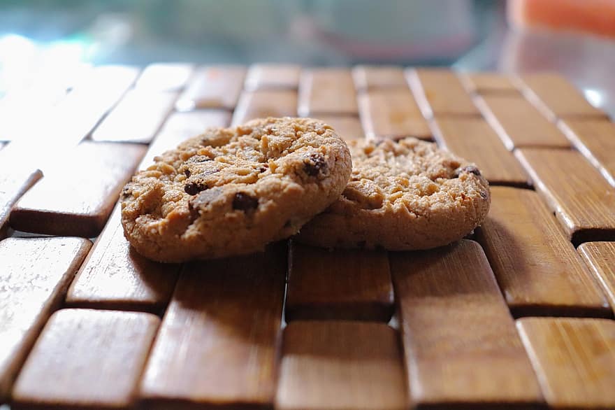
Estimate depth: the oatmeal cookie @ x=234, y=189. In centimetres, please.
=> about 20.3cm
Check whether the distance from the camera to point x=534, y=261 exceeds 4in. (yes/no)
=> yes
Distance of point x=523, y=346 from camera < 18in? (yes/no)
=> yes
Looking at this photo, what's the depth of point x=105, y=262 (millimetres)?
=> about 214mm
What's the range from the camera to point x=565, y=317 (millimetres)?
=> about 202mm
